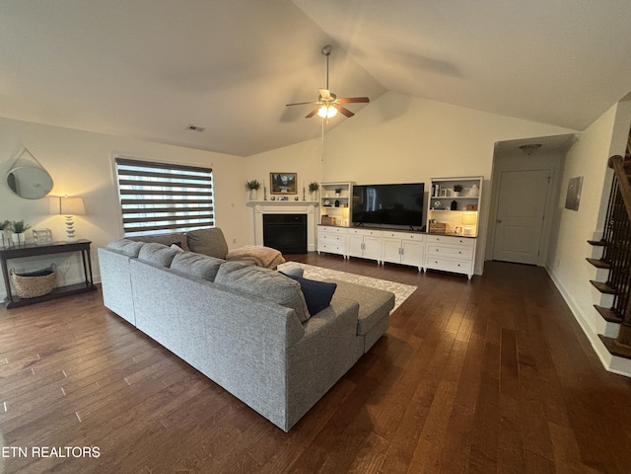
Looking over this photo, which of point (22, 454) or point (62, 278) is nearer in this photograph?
point (22, 454)

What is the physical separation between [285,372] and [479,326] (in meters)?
2.46

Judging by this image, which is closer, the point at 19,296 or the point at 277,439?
the point at 277,439

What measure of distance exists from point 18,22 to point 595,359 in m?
5.83

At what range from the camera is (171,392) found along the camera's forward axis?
1.84 metres

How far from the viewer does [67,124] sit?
3.74m

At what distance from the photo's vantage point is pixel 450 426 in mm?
1567

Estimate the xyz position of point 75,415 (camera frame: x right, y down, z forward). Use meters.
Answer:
(-1.56, 1.16, 1.64)

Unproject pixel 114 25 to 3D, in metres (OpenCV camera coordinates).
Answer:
(-1.88, -1.99, 2.37)

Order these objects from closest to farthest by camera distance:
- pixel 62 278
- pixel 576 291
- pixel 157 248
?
pixel 157 248, pixel 576 291, pixel 62 278

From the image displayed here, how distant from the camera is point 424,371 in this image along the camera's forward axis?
81.5 inches

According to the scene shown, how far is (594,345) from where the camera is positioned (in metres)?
2.43

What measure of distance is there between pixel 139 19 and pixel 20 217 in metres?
3.26

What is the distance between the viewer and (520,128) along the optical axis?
4184 millimetres

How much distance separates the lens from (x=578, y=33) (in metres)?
1.83

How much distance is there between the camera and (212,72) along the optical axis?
328 centimetres

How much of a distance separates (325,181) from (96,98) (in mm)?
4592

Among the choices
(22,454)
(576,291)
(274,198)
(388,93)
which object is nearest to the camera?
(22,454)

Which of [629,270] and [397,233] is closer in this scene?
[629,270]

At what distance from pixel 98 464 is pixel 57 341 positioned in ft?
5.92

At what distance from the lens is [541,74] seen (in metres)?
2.52

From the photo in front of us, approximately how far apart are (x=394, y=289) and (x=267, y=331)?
2.92 meters

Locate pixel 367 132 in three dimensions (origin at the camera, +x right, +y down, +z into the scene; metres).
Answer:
(1.19, -2.40, 5.82)
